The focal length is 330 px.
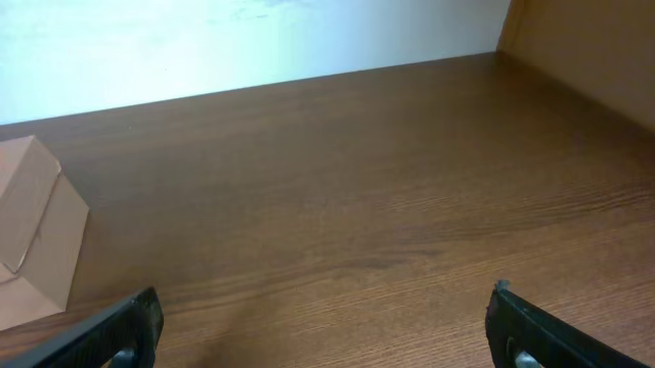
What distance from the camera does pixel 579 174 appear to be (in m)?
0.390

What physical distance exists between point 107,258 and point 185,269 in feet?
0.279

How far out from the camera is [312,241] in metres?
0.330

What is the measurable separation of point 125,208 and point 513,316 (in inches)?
15.91

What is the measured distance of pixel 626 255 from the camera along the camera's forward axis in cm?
30.3

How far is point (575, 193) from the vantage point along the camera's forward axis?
36.5 cm

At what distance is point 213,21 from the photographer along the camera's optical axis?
522mm

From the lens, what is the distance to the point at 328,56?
60.3 centimetres

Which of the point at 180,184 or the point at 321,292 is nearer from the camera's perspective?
the point at 321,292

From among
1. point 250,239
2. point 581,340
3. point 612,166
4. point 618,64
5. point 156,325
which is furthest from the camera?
point 618,64

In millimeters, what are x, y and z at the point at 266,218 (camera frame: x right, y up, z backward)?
(-62, -38, -357)

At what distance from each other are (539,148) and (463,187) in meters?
0.141

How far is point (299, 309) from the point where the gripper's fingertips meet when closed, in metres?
0.197

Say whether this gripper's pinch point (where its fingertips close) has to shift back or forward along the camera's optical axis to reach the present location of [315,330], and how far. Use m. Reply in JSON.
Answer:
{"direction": "forward", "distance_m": 0.168}

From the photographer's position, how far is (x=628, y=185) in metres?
0.371

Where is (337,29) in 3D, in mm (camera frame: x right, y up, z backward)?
(22, 268, -577)

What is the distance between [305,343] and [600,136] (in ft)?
1.544

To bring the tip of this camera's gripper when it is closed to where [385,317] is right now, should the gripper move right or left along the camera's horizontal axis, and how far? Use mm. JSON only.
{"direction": "right", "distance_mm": 50}

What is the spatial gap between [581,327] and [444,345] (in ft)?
0.358

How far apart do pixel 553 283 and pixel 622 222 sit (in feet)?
0.405

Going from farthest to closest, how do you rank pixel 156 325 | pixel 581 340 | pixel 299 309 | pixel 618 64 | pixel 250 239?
pixel 618 64 > pixel 250 239 > pixel 299 309 > pixel 156 325 > pixel 581 340

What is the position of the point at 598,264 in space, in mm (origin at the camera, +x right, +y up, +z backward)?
(247, -74, -297)

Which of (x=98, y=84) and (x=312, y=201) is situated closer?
(x=312, y=201)

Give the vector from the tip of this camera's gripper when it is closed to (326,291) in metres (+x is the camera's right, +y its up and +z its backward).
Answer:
(0.002, -0.060, -0.194)

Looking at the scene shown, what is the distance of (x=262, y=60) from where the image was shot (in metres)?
0.578

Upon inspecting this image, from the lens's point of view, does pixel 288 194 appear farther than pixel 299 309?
Yes

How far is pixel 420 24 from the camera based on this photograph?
0.609 metres
